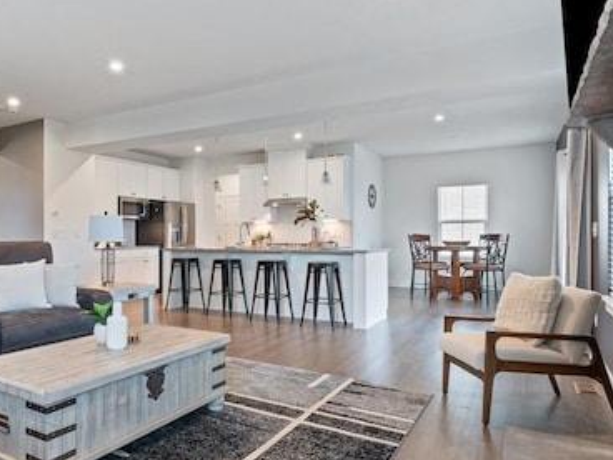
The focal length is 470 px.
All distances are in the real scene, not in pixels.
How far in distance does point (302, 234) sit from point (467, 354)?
18.0 ft

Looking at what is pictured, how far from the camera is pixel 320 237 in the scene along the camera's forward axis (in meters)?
8.36

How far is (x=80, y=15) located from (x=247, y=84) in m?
1.88

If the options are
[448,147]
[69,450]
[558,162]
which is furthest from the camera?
[448,147]

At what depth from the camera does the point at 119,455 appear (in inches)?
84.5

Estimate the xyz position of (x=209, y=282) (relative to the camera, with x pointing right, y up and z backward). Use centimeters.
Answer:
(-145, -77, -674)

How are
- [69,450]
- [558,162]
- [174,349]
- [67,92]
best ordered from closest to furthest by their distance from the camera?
1. [69,450]
2. [174,349]
3. [67,92]
4. [558,162]

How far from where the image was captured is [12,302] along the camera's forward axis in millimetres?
3330

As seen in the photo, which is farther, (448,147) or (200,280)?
(448,147)

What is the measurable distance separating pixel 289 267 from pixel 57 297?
321 centimetres

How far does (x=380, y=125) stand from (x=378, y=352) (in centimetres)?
359

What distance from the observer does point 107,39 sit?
355 cm

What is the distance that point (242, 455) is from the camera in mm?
2262

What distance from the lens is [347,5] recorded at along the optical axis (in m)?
3.26

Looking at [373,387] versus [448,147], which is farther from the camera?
[448,147]

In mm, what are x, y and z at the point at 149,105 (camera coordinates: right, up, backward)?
(-1872, 1463, -5380)

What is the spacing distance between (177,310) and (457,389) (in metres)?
4.34

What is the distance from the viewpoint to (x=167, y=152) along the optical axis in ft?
27.3

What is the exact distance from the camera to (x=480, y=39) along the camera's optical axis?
12.9 feet

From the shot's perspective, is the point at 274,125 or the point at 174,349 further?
the point at 274,125

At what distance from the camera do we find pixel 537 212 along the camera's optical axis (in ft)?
29.2

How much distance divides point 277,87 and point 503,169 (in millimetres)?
5761

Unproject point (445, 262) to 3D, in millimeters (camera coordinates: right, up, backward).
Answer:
(2322, -576, -8704)
